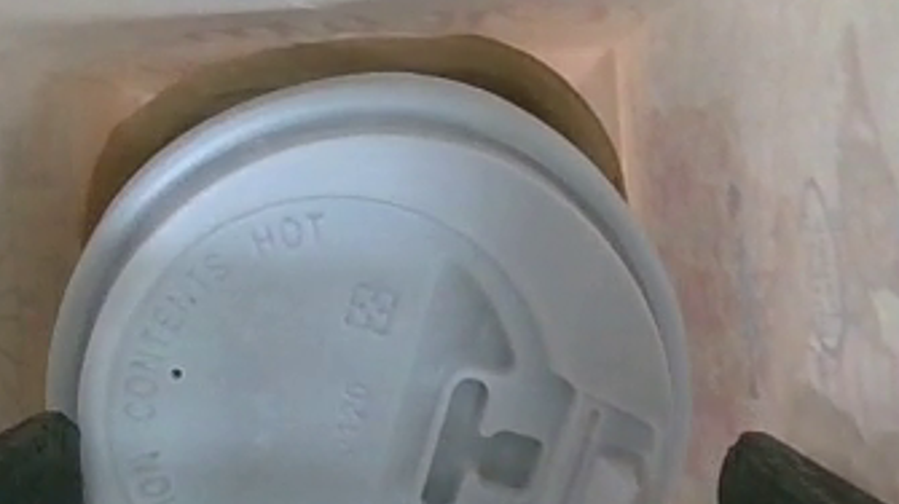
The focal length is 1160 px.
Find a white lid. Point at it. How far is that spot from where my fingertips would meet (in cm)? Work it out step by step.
Where the fingertips would meet: pixel (398, 446), depth ≈ 14.9 cm
White lid: pixel (366, 379), depth ≈ 14.4 cm
Ahead = object depth - fingertip depth = 14.4 - 14.9 = -0.5 cm
Right of the fingertips ≈ -0.4 cm
Down from the fingertips ≈ -0.9 cm
Straight-line distance = sqrt(ahead^2 + right^2 + down^2) = sqrt((-0.5)^2 + (-0.4)^2 + (-0.9)^2) = 1.1 cm
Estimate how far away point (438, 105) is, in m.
0.139
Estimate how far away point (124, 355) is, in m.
0.142
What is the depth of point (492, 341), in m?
0.142
